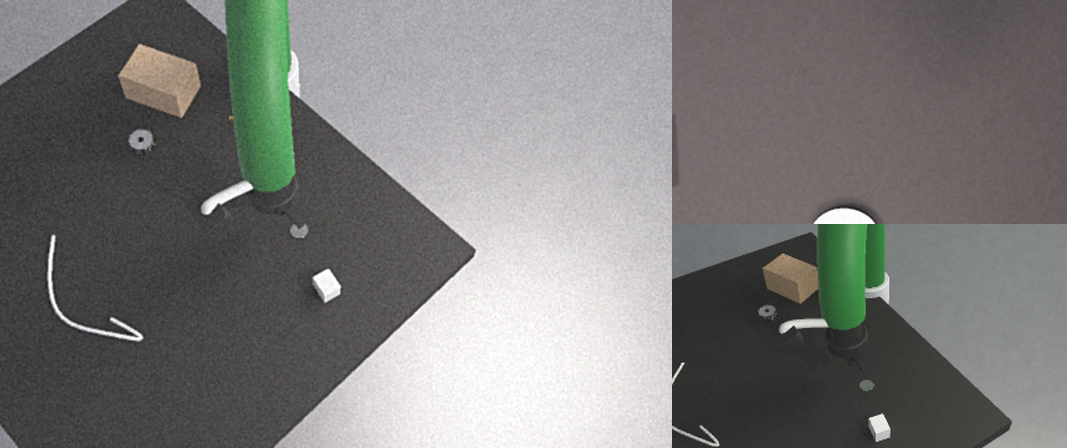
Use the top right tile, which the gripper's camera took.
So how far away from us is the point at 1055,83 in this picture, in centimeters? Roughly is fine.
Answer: 17
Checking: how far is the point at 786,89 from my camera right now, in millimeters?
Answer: 169
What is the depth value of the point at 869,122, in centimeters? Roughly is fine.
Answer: 17
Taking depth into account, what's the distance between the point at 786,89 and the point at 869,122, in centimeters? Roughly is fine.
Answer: 3
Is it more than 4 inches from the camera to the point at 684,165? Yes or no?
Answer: yes
